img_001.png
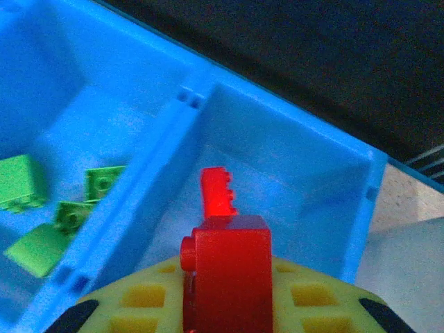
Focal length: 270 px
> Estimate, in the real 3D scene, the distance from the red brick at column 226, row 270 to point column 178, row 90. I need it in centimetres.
~15.8 cm.
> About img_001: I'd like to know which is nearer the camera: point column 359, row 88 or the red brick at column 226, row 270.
The red brick at column 226, row 270.
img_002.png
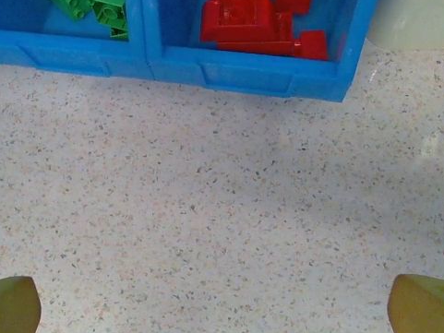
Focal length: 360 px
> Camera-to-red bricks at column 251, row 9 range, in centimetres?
~29.3 cm.
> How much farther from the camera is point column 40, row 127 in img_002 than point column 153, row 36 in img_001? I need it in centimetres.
11.3 cm.
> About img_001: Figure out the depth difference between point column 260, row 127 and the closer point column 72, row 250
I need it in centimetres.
~7.8 cm.
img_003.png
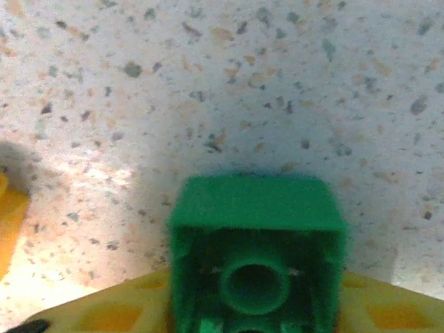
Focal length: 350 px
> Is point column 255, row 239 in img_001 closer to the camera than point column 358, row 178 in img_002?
Yes.
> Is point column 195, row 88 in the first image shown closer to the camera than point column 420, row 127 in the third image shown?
No.
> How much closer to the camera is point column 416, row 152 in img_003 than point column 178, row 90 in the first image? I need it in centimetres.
12.1 cm.
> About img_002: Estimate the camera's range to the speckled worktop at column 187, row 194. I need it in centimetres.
~29.4 cm.
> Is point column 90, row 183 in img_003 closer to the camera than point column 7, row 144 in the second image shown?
Yes.
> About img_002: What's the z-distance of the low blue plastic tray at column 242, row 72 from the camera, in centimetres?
~27.2 cm.
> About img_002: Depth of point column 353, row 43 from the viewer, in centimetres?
~24.0 cm.
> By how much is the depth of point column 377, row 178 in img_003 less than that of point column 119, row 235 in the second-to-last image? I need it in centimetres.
20.7 cm.
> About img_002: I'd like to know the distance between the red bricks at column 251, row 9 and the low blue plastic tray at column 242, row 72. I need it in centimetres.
~6.2 cm.
